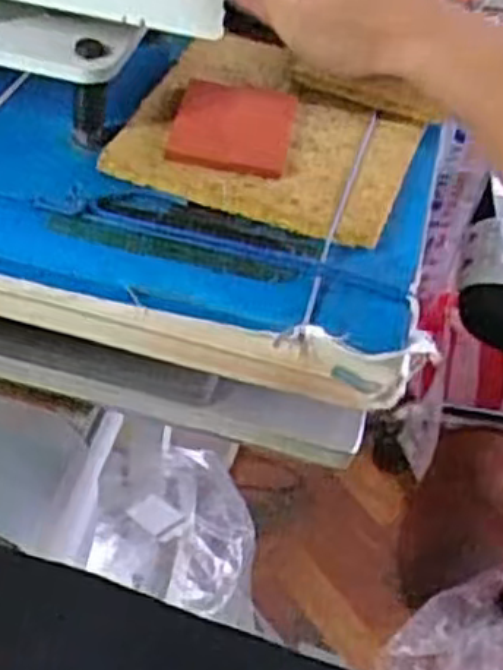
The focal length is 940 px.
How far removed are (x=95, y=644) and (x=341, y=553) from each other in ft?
3.972

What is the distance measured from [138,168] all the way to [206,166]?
45mm

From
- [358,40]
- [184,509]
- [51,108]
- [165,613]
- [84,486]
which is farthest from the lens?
[184,509]

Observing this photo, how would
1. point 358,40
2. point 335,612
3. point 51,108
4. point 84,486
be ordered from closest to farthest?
1. point 358,40
2. point 51,108
3. point 84,486
4. point 335,612

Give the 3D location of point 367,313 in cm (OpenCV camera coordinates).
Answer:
(6.7, -1.2, 55.8)

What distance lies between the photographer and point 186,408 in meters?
0.676

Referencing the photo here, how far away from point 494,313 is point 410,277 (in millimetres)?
870

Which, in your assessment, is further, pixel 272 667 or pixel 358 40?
pixel 272 667

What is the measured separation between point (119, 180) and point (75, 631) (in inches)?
11.13

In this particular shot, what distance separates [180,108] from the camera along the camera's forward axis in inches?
25.50

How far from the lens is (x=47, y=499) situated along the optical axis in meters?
0.765

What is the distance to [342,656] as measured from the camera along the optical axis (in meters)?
1.639

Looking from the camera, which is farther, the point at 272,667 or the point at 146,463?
the point at 146,463

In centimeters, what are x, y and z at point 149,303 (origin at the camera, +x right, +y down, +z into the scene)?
(-6.0, -1.8, 54.8)

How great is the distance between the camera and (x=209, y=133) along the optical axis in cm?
63.3

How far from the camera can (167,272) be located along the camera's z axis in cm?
56.0

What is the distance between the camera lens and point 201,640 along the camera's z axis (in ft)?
1.842

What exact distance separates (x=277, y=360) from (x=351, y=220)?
10.8cm

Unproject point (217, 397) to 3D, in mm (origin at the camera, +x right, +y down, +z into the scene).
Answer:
(-25, 44, 663)

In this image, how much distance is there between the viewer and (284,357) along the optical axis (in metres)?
0.548

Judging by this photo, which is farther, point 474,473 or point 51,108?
point 474,473

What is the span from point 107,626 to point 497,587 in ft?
3.984

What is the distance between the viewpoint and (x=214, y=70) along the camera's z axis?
704 millimetres
